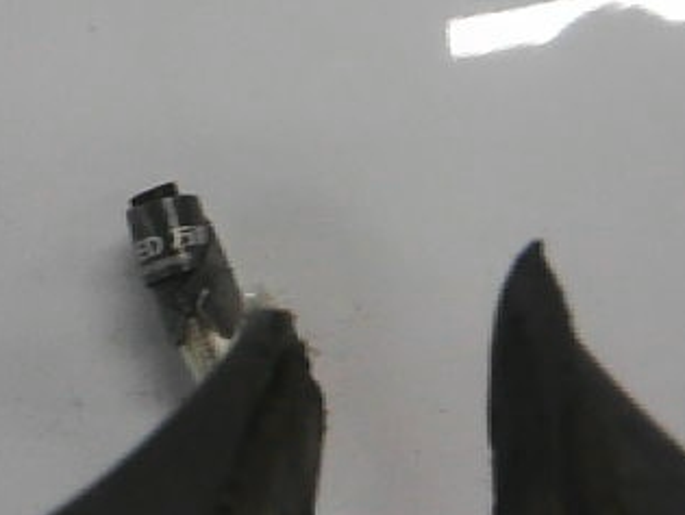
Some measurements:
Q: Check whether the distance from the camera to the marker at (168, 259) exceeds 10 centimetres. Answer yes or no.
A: yes
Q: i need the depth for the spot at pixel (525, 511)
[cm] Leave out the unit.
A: 10.3
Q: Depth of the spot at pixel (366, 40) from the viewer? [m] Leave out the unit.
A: 0.289
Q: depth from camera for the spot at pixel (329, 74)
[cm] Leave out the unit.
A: 29.1
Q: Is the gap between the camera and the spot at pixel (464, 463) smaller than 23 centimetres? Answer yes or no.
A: no
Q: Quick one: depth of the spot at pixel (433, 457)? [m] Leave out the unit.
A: 0.310
